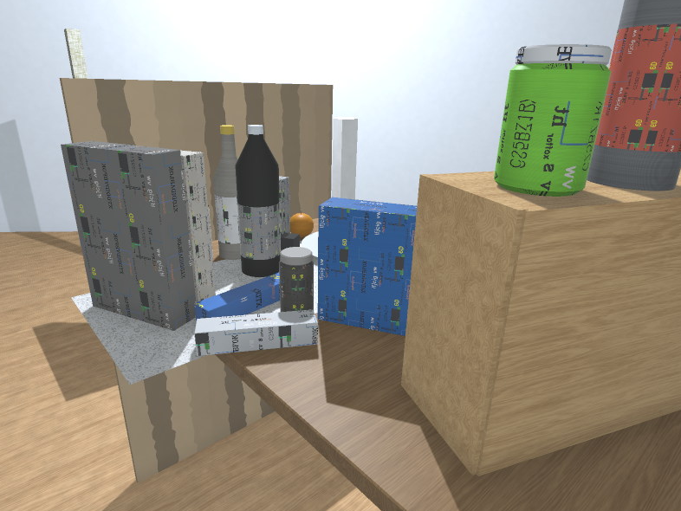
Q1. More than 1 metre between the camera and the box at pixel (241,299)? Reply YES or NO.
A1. NO.

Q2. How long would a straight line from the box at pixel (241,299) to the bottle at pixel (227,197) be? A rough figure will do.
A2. Approx. 0.30 metres.

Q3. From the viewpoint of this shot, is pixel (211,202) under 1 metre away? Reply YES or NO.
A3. NO.

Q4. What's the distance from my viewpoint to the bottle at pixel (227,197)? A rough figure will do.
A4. Approx. 0.99 metres.

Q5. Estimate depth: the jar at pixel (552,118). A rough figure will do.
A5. Approx. 0.40 metres.

